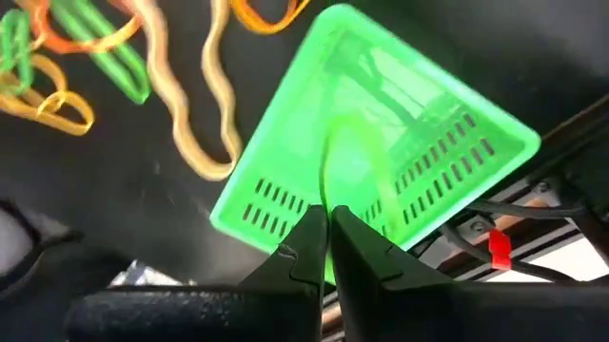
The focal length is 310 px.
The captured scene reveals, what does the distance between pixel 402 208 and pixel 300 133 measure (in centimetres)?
8.3

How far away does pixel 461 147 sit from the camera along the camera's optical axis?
0.17 m

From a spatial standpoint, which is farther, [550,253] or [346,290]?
[550,253]

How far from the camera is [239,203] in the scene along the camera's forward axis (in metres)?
0.21

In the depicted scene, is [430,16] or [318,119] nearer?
[430,16]

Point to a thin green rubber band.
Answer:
[331, 162]

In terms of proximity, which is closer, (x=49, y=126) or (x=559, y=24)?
(x=559, y=24)

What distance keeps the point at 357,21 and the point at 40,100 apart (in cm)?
25.2

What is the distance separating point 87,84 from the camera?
22.2 centimetres

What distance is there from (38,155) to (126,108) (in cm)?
12.3

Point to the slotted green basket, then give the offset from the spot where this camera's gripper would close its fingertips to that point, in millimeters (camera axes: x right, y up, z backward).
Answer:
(429, 151), offset (69, 30, -85)

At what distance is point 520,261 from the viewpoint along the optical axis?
0.21 meters

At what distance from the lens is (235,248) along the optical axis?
12.03 inches

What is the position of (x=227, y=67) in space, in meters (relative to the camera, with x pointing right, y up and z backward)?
(-0.047, 0.064, -0.195)

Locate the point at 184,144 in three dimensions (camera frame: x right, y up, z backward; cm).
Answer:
(-8.7, 1.8, -22.6)

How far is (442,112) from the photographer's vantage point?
18.2cm

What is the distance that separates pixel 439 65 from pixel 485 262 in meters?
0.15

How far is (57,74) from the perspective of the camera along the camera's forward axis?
0.22 meters

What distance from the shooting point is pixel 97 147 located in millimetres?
258
